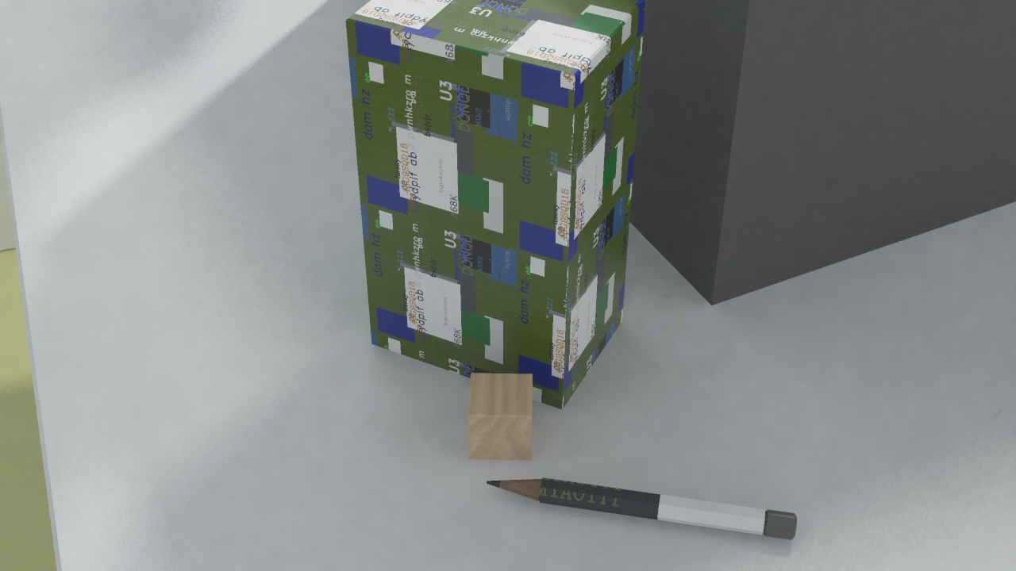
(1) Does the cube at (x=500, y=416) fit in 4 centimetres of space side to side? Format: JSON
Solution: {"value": true}
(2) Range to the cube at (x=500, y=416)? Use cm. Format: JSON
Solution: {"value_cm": 52.5}
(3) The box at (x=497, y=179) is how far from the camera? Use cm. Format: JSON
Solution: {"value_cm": 50.6}
